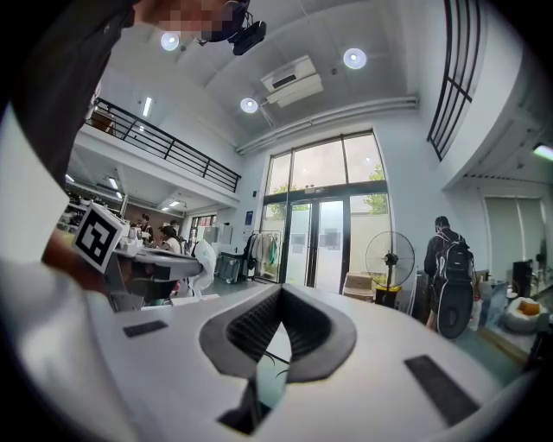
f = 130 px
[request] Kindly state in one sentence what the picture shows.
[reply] The picture shows a spacious white-walled room with tall glass doors and people in the background, seen through a wide-angle camera above a gripper.
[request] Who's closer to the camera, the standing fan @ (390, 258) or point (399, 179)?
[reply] The standing fan @ (390, 258)
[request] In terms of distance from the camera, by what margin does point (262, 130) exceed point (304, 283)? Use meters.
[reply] 1.87 m
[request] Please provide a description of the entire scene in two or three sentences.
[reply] The photograph is a wide-angle view of a bright, high-ceilinged indoor space with white walls, tall glass doors and a railed upper level. A gripper with dark parts extends over a pale surface in the foreground, and a black-and-white square marker is visible on the left. Several people are present in the background, along with clothes on a rack, a fan and various items of equipment.
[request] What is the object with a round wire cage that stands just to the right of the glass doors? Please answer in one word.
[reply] Fan
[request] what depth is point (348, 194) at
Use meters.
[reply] 2.97 m
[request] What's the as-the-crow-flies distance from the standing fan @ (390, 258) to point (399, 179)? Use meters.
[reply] 1.89 m
